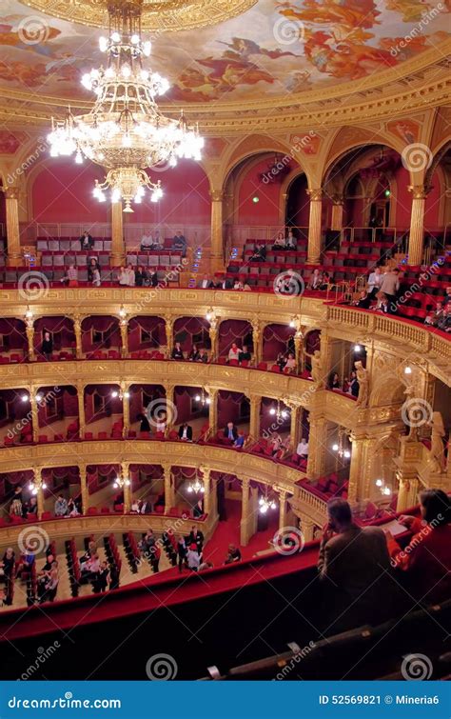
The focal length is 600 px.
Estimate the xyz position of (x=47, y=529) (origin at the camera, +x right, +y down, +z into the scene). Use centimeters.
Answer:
(-567, 541, 1900)

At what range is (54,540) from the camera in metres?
19.1

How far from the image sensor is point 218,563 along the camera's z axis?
17.6m

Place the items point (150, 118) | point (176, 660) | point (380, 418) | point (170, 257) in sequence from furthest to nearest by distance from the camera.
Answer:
1. point (170, 257)
2. point (380, 418)
3. point (150, 118)
4. point (176, 660)

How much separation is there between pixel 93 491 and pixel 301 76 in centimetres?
1538

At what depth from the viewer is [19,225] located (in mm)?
22484

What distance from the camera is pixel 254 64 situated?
14.2 metres

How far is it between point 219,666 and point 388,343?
431 inches

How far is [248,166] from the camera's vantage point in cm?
2330

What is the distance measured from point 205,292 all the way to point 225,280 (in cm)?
84

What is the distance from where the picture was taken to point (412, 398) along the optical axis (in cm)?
1245

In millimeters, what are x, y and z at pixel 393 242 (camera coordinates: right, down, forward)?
(5826, -4060, 20734)

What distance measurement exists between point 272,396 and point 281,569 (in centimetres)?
1533

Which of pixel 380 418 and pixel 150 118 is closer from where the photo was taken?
pixel 150 118

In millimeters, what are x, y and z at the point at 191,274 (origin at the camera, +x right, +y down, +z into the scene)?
(-1217, -3050, 21531)

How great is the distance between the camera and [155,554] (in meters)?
17.3

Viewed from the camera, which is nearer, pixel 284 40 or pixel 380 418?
pixel 284 40

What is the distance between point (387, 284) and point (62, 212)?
1405 cm

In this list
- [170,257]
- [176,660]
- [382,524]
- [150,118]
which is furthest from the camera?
[170,257]

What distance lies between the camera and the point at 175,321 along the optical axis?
836 inches

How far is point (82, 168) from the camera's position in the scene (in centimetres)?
2302

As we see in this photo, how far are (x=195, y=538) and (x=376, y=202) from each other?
549 inches

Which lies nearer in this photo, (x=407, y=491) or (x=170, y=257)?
(x=407, y=491)
